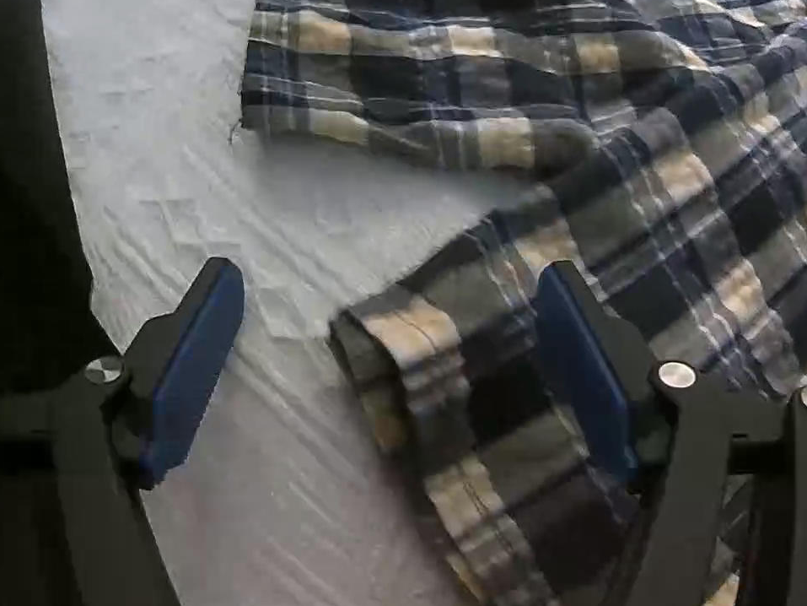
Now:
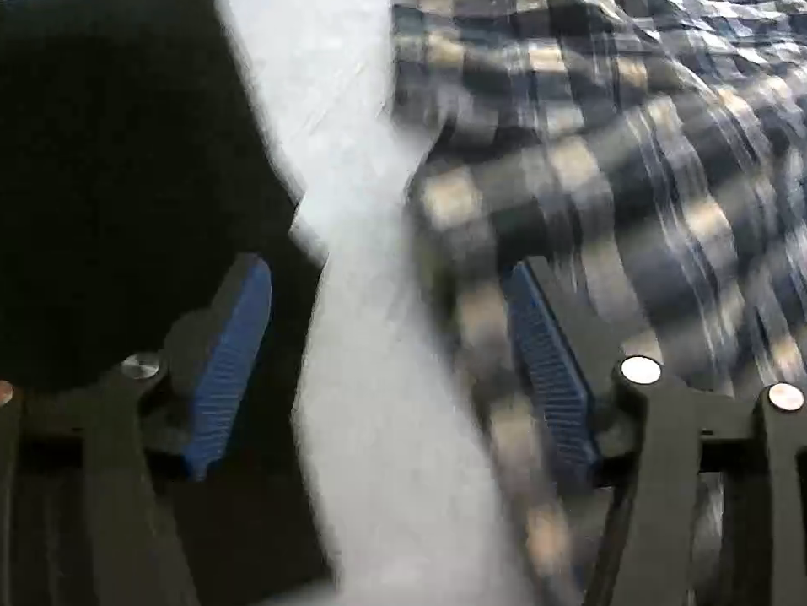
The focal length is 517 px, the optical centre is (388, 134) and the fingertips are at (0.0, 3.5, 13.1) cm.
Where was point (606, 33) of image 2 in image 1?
[559, 1]
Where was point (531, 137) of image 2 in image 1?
[452, 158]
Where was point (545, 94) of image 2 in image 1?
[471, 92]
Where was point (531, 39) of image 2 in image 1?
[451, 16]
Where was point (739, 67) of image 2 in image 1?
[738, 33]
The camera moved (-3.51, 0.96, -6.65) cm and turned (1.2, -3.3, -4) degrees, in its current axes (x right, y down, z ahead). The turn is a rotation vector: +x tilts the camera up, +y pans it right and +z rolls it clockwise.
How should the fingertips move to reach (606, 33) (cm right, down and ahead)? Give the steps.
Match in image 1: (559, 1)
Lens distortion: too large to triangulate
Estimated depth ≈ 24.0 cm
Right of the camera ≈ 11.0 cm
Down from the camera ≈ -5.1 cm
Offset = (right, down, depth) - fingertips = (11.0, -5.1, 24.0) - (0.0, 3.5, 13.1) = (11.0, -8.6, 10.9) cm
Between the fingers? no
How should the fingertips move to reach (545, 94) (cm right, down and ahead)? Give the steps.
Match in image 1: (471, 92)
Lens distortion: too large to triangulate
Estimated depth ≈ 22.6 cm
Right of the camera ≈ 7.1 cm
Down from the camera ≈ -1.8 cm
Offset = (right, down, depth) - fingertips = (7.1, -1.8, 22.6) - (0.0, 3.5, 13.1) = (7.1, -5.3, 9.5) cm
Between the fingers? no
